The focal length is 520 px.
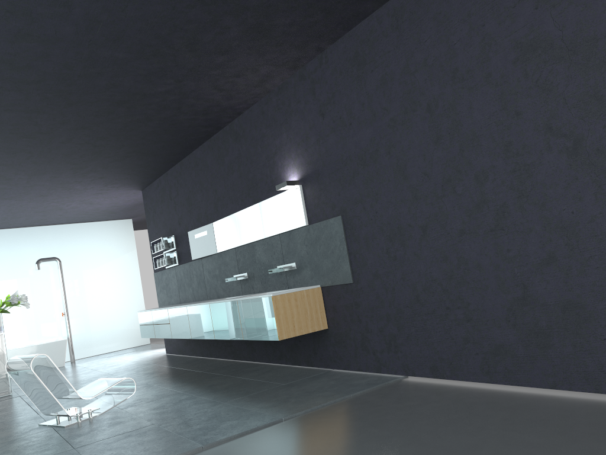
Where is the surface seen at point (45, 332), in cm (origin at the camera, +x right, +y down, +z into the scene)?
(-690, 250, 1408)

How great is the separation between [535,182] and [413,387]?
228 cm

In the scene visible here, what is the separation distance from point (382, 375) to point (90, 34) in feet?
15.0

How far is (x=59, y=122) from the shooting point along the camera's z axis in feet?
23.0

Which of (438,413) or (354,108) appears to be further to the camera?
(354,108)

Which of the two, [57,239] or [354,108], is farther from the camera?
[57,239]

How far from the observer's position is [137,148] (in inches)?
345

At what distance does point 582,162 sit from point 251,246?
16.8ft

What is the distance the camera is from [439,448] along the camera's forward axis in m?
3.42

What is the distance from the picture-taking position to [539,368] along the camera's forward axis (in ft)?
14.1

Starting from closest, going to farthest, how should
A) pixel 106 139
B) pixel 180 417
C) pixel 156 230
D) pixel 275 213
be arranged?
pixel 180 417
pixel 275 213
pixel 106 139
pixel 156 230

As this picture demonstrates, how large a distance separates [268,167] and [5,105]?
3.32 meters

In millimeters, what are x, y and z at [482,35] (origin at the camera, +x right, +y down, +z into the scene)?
(1504, -1709, 4408)

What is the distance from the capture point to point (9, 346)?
41.4ft

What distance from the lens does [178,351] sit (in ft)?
36.9

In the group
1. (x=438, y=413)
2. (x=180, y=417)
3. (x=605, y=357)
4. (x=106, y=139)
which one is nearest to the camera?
(x=605, y=357)

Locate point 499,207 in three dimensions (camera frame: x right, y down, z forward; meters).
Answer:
(1.66, -0.27, 4.44)

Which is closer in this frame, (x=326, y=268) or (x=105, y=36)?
(x=105, y=36)

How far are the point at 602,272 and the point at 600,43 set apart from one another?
1606mm

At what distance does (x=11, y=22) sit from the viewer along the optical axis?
4.49 meters

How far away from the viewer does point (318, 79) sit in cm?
629

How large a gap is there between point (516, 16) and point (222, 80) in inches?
142

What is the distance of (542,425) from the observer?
3.53 metres
